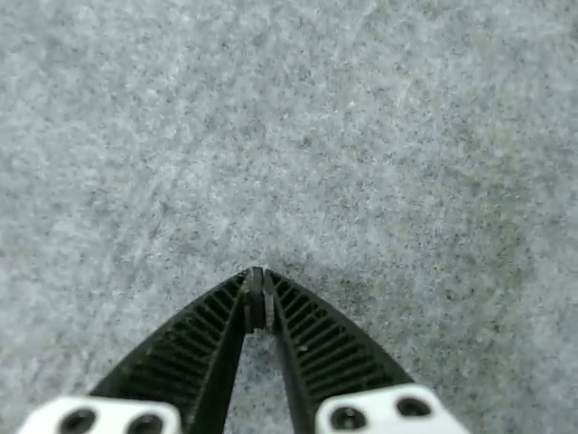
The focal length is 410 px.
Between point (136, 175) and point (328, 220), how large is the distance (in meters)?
0.066

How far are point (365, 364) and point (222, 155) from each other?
0.268 feet

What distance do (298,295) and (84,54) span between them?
0.369 ft

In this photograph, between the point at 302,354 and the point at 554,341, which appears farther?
the point at 554,341

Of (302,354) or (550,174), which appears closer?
(302,354)

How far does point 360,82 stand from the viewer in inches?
5.65

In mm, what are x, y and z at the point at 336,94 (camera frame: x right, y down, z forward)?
(20, -41, 142)

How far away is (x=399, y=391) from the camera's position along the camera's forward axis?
0.077 metres

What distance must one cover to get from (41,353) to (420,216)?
0.433 feet

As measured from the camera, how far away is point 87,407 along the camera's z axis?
0.072 metres

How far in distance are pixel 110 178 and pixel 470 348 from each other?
13.3cm

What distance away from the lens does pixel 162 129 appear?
0.140 m

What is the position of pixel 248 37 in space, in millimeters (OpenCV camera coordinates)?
(-10, -61, 143)

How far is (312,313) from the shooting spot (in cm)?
10.4

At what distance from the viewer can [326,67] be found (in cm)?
14.3

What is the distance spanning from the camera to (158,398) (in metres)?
0.079

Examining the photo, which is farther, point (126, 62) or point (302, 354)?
point (126, 62)

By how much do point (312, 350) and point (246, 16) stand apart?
0.370 ft

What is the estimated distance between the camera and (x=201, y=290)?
13.5 centimetres

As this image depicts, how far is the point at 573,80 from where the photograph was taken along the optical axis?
0.148 metres

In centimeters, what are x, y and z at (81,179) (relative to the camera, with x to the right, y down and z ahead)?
(-6.7, -1.1, 14.0)
